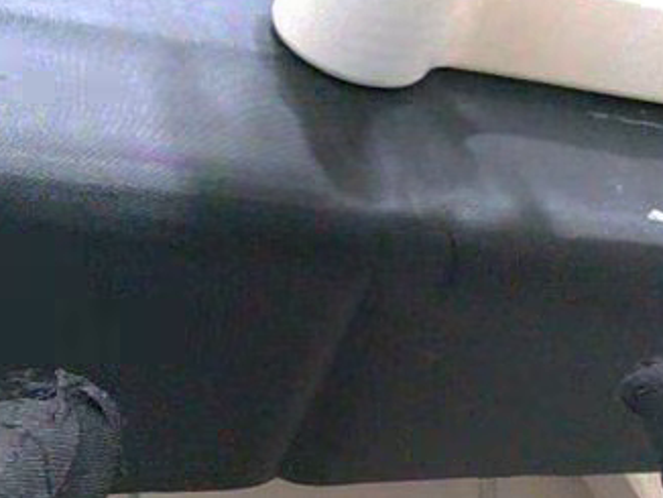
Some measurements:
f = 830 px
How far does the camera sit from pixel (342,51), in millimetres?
Approx. 251 millimetres
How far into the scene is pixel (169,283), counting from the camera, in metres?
Approx. 0.201 metres
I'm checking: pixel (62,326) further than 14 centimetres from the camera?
Yep
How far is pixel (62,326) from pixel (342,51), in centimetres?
Approx. 11.5 centimetres
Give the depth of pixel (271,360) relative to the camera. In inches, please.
Approx. 8.8 inches
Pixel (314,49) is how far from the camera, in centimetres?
Approx. 25.4 centimetres
